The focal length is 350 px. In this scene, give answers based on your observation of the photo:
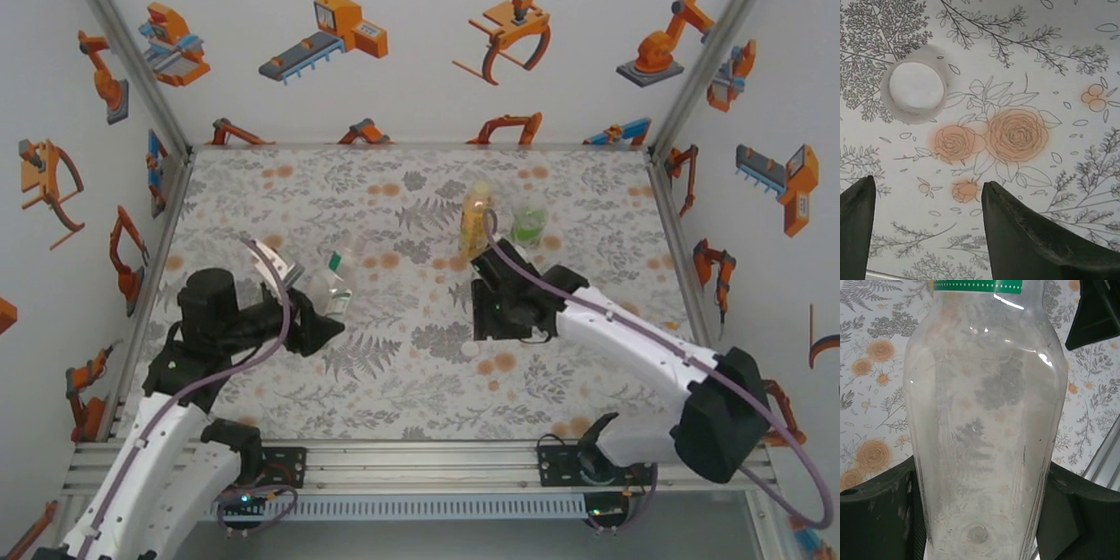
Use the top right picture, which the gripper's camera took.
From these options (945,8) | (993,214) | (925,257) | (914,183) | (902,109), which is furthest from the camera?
(925,257)

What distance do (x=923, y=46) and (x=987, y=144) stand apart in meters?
0.076

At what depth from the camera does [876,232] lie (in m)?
0.276

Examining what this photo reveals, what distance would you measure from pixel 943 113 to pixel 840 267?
14.9 centimetres

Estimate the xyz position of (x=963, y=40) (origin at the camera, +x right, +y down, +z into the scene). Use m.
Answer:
(-0.010, -0.059, 0.208)

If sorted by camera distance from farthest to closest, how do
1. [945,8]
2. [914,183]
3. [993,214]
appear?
1. [914,183]
2. [945,8]
3. [993,214]

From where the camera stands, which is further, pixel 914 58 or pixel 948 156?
pixel 948 156

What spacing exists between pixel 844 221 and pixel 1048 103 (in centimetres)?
16.0

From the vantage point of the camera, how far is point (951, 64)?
0.703ft

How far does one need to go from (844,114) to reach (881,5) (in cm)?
7.7

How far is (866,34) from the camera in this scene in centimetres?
20.7

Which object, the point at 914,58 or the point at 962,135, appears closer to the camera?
the point at 914,58

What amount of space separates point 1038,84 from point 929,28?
2.89 inches

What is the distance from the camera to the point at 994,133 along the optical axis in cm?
23.5

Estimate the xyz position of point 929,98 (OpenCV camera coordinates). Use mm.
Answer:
(-32, -26, 222)

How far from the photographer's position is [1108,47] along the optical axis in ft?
0.685

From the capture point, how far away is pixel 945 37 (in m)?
0.208

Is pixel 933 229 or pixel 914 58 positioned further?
pixel 933 229

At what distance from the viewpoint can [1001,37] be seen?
0.207m

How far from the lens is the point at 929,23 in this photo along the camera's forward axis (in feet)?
0.670

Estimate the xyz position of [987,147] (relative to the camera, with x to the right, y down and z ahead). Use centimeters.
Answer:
(0.5, 0.5, 23.9)

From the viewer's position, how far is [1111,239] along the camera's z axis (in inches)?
10.61
